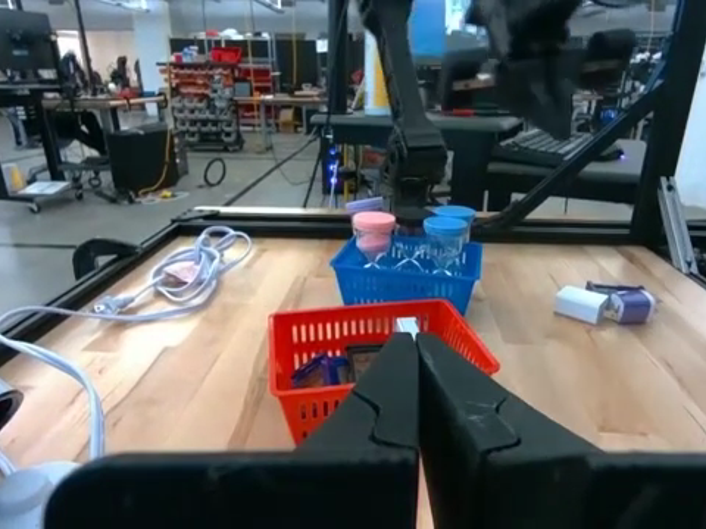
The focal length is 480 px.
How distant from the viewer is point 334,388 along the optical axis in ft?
0.962

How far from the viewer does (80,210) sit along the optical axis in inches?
150.67

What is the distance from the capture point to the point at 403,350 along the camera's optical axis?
0.309 feet

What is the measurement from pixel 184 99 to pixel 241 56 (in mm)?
703

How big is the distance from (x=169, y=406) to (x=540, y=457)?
0.368 meters

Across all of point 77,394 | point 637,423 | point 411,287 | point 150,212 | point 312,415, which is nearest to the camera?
point 312,415

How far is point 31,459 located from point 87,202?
168.41 inches

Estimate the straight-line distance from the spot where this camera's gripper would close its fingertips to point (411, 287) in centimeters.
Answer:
36.3

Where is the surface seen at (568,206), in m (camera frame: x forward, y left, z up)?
(0.912, -0.422, 0.114)

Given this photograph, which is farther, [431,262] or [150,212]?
[150,212]

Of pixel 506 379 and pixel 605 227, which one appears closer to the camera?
pixel 506 379

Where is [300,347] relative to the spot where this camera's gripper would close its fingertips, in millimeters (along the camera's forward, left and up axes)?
(287, 58, -48)

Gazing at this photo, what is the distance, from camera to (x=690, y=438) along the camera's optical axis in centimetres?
32.3

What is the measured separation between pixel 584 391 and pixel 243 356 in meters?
0.293

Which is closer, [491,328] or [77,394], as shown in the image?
[77,394]

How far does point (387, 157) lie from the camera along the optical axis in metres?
0.709

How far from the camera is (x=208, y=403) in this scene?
0.374 m

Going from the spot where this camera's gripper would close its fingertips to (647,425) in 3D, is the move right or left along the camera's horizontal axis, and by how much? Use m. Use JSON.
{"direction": "right", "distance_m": 0.202}

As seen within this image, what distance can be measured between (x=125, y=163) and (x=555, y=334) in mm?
4132

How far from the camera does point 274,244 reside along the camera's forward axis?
2.362 feet

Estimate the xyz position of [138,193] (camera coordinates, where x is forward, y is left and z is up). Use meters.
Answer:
(4.089, 1.799, 0.601)

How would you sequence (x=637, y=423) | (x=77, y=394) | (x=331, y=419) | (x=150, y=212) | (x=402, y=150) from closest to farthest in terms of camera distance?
(x=331, y=419), (x=637, y=423), (x=77, y=394), (x=402, y=150), (x=150, y=212)

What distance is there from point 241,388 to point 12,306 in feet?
8.156

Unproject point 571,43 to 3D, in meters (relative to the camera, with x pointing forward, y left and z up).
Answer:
(0.431, -0.202, 0.205)

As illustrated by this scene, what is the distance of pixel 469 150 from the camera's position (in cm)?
99.7

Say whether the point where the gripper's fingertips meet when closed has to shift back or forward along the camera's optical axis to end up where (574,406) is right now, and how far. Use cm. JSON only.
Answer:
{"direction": "forward", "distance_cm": 25.2}

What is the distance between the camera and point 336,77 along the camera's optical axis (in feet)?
3.711
